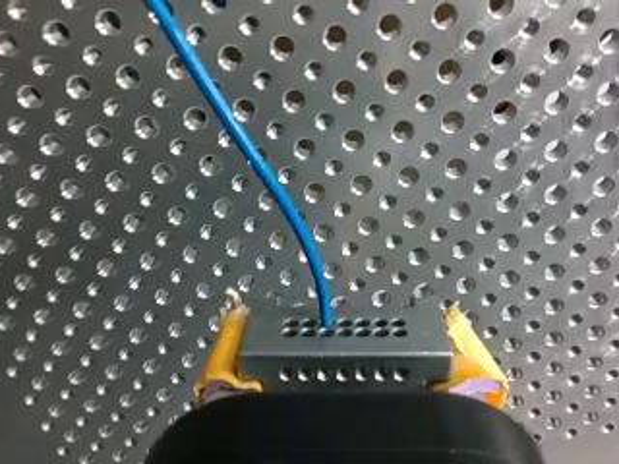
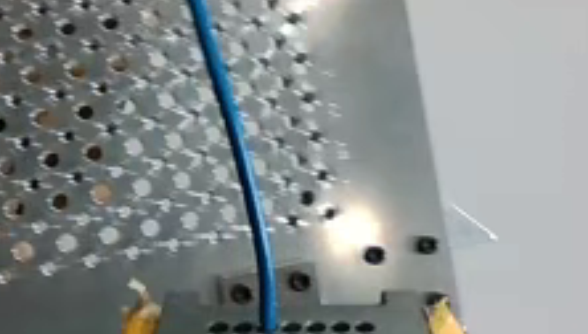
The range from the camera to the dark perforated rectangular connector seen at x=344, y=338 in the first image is 11 cm.
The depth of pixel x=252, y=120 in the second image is 40 cm.
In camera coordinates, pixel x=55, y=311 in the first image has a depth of 28 cm.
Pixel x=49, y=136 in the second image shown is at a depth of 38 cm.
